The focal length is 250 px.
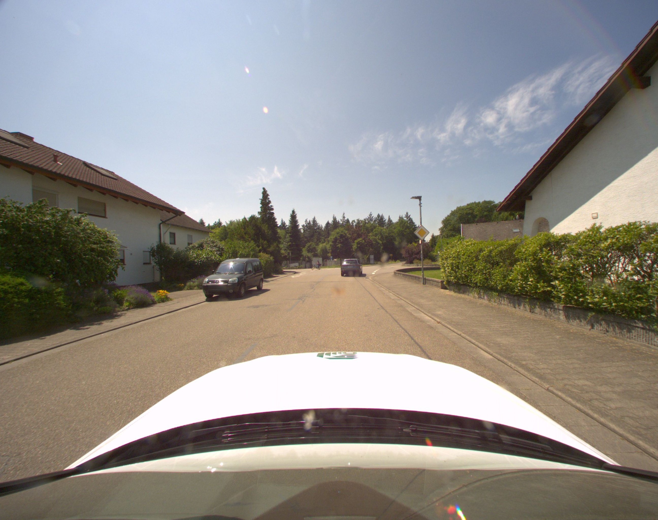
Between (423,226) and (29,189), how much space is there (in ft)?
57.5

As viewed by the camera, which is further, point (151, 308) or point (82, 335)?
point (151, 308)

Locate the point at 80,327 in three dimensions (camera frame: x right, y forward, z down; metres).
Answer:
(-6.45, 6.26, 1.73)

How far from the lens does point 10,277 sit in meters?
5.72

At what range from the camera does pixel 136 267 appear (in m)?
15.8

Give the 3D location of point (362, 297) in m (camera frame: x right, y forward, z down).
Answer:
(1.17, 9.86, 1.55)

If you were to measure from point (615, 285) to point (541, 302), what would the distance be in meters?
1.75

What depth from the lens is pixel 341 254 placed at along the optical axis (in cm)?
6020

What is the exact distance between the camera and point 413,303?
323 inches

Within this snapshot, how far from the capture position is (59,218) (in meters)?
7.41

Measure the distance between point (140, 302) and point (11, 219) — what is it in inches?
152

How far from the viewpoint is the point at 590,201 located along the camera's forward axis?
834 centimetres

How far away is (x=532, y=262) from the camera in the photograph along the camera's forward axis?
5.71 meters

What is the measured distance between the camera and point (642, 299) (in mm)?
4062

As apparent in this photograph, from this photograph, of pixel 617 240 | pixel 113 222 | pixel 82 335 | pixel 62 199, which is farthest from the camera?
pixel 113 222

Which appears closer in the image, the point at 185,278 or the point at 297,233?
the point at 185,278

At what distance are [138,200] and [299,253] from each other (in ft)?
141

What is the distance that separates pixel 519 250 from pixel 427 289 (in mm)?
5435

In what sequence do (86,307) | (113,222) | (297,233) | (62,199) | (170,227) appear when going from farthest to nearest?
(297,233)
(170,227)
(113,222)
(62,199)
(86,307)

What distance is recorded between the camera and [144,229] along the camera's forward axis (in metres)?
16.6

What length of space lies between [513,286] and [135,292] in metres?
12.3

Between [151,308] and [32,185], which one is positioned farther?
[32,185]

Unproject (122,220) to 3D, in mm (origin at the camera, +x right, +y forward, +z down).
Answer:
(-12771, 14881, -2266)
